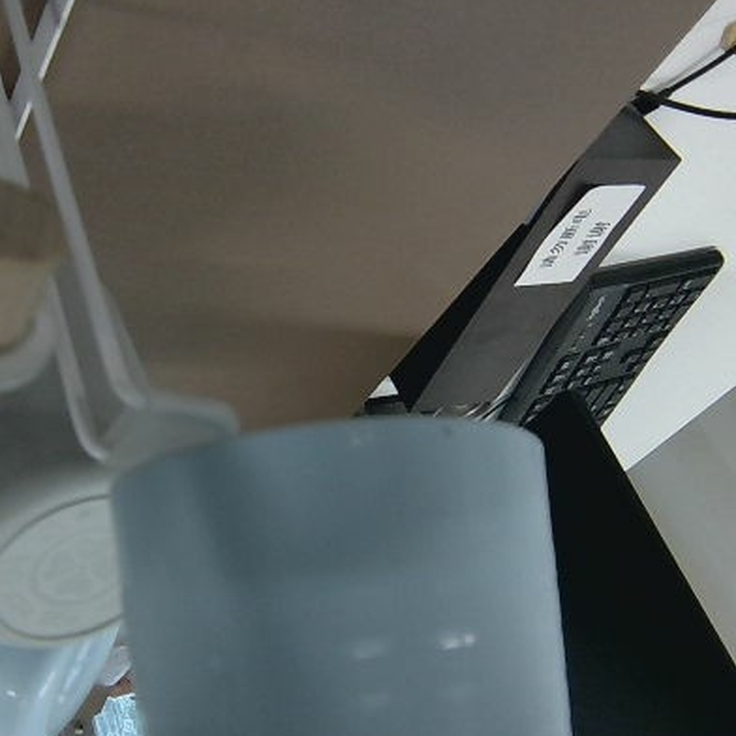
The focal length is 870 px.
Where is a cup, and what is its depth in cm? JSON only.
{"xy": [342, 607], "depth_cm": 10.6}
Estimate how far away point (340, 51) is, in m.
0.303
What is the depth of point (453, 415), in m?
0.675
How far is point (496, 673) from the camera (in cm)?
11.1
